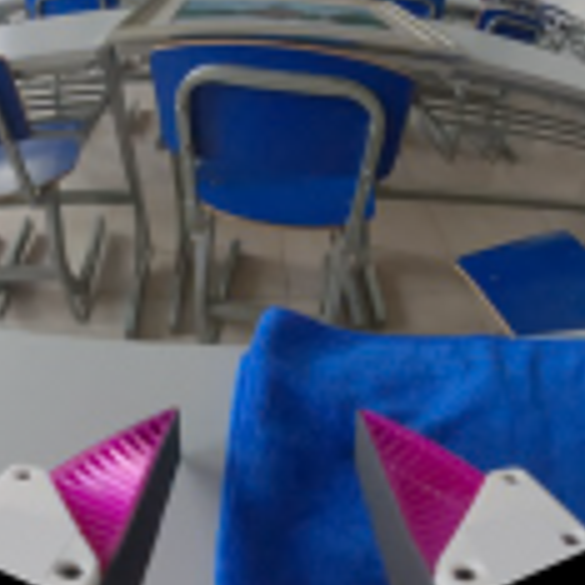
Depth of point <382, 42> from the viewer?
[A] 0.99 metres [B] 0.68 metres

B

Depth to point <317, 312>, please.
[A] 0.73 metres [B] 1.28 metres [C] 0.42 metres

B

Tell me if point <242, 247> is farther away than point <572, 422>.
[A] No [B] Yes

B

